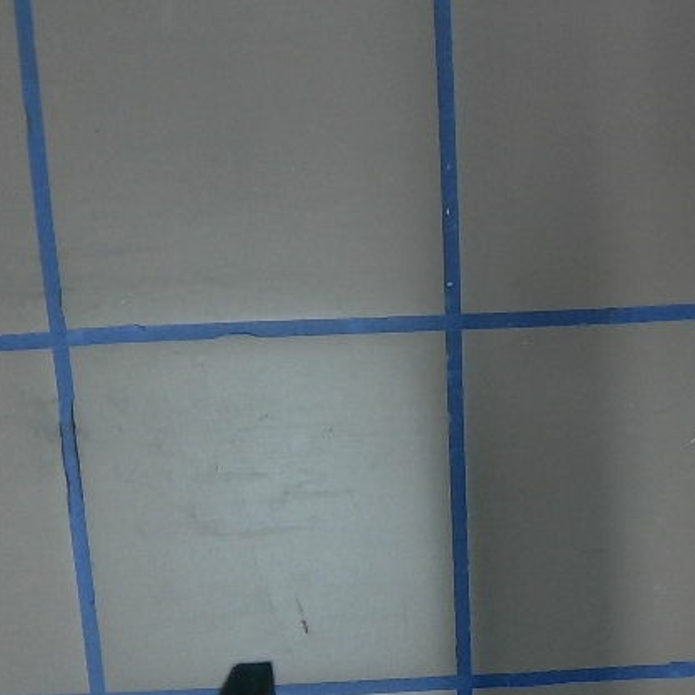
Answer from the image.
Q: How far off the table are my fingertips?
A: 32.9 cm
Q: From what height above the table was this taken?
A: 47.9 cm
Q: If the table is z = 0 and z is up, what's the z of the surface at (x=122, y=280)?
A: 0.0 cm
